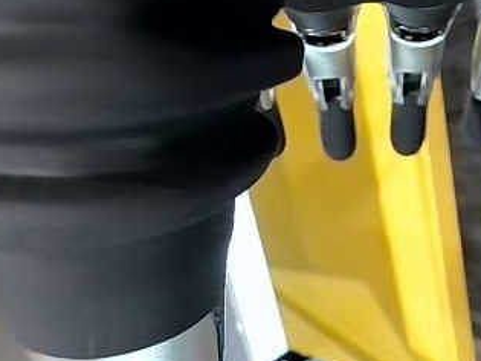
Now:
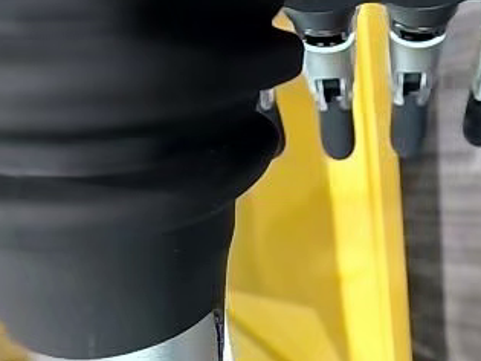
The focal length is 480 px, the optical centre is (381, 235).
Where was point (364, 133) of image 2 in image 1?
hidden
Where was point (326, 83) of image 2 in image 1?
on the gripper
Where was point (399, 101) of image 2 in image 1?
on the gripper
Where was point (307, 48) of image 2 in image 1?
on the gripper
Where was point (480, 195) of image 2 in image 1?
out of view
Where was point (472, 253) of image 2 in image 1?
out of view
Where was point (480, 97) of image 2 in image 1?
on the gripper
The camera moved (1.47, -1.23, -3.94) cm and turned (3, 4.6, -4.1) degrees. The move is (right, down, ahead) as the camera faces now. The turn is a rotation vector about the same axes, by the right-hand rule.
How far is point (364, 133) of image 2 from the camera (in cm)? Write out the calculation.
Match in image 1: hidden, so can't triangulate
Estimated depth ~ 56.0 cm
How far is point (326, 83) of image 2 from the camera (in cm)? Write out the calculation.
Match in image 1: it moves with the camera, so can't triangulate
Estimated depth ~ 15.9 cm
